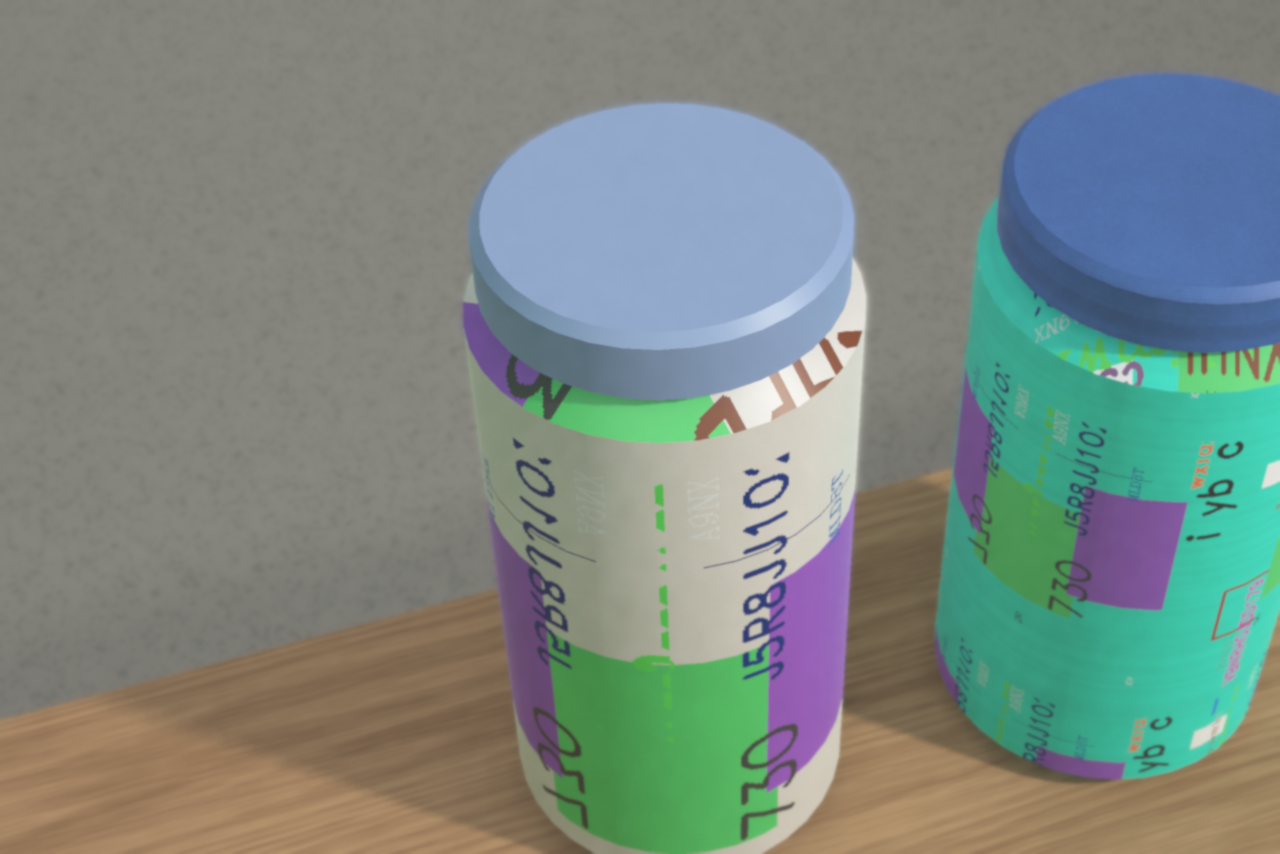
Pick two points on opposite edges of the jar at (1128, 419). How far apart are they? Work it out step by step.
Actual size ≈ 15.0 cm
Opposite edges: (1089, 776), (1167, 73)
Size in pixels = √((1167 - 1089)² + (776 - 73)²) = 707 px
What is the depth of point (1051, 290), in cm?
34.5
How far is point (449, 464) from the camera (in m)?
1.78
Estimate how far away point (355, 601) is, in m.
1.67
